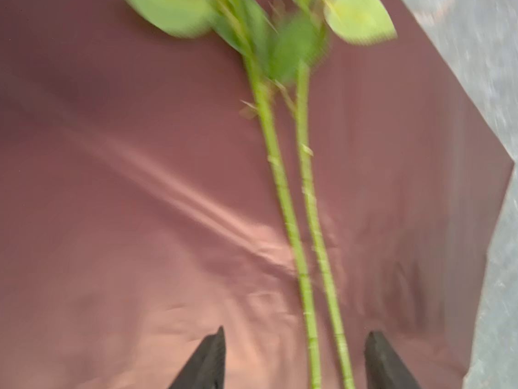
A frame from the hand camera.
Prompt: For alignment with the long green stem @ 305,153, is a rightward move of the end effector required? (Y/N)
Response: Y.

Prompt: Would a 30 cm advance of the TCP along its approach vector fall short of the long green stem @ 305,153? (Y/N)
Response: N.

